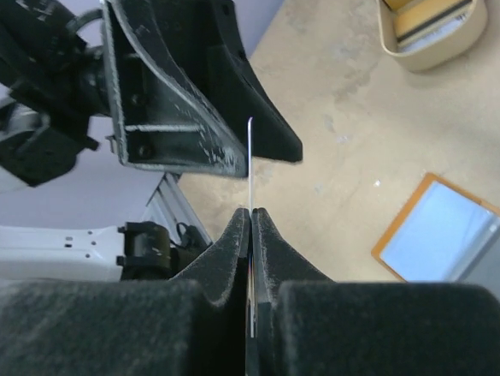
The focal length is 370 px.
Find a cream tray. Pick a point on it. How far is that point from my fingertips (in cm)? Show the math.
Where the fingertips would meet: pixel (250, 214), depth ≈ 15.0 cm
Cream tray: pixel (428, 57), depth ≈ 39.8 cm
Forward = object depth - fingertip depth = 39.8 - 15.0 = 24.8 cm
Right of the fingertips ≈ 18.9 cm
Down from the fingertips ≈ -14.3 cm
Total distance = √(forward² + right² + down²) = √(24.8² + 18.9² + (-14.3)²) = 34.3 cm
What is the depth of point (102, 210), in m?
0.788
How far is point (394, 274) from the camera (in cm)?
36.2
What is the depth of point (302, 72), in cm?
59.0
